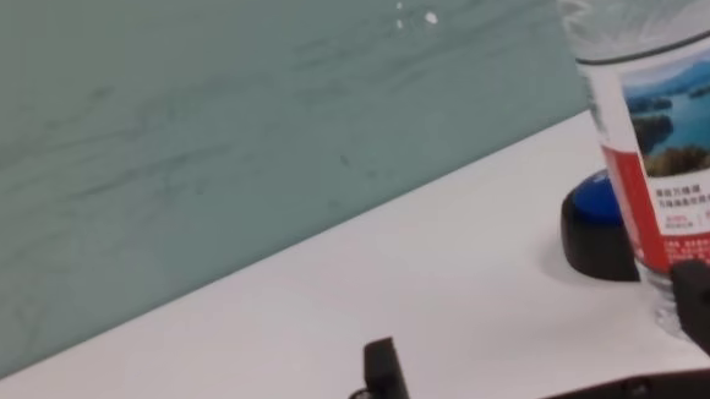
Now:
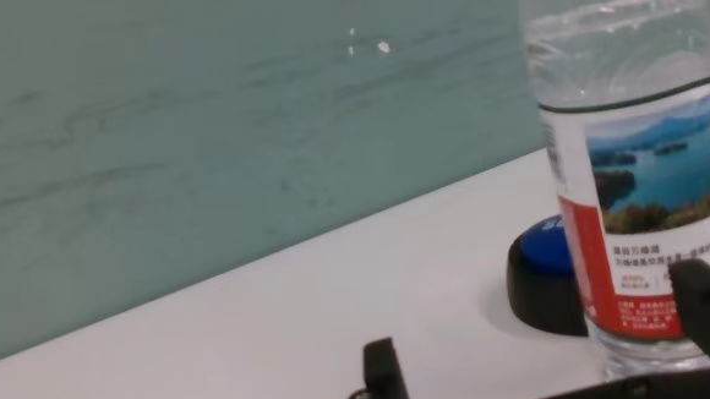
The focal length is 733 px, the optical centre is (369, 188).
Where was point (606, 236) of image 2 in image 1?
[648, 180]
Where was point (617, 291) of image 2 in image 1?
[662, 232]
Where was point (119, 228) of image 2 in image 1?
[192, 209]
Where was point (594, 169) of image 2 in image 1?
[632, 116]
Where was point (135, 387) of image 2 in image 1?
[217, 352]
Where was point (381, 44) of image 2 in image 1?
[428, 15]
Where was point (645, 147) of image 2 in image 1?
[680, 91]
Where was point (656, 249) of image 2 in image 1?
[697, 188]
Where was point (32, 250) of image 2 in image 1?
[115, 233]
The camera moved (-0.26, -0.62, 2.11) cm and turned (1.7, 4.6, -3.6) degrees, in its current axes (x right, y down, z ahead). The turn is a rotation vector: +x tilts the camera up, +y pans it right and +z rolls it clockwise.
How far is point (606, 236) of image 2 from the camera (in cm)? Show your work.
Match in image 1: (648, 180)
Lens distortion: small
With the camera's turn undone = (648, 180) rotated by (-1.7, -4.6, 3.6) degrees = (582, 217)
Shift in x = 582 - 606 = -24 px
Pixels from centre = 582 - 369 = 213 px
Depth = (focal length · move right - pixels from centre · move ahead) / shift = (733 · (-0.26) - 213 · 2.11) / (-24) = (-190.58 - 449.43) / (-24) = -640.01 / (-24) = 26.7 cm
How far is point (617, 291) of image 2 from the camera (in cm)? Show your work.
Match in image 1: (662, 232)
Lens distortion: small
With the camera's turn undone = (662, 232) rotated by (-1.7, -4.6, 3.6) degrees = (593, 268)
Shift in x = 593 - 617 = -24 px
Pixels from centre = 593 - 369 = 224 px
Depth = (focal length · move right - pixels from centre · move ahead) / shift = (733 · (-0.26) - 224 · 2.11) / (-24) = (-190.58 - 472.64) / (-24) = -663.22 / (-24) = 27.6 cm
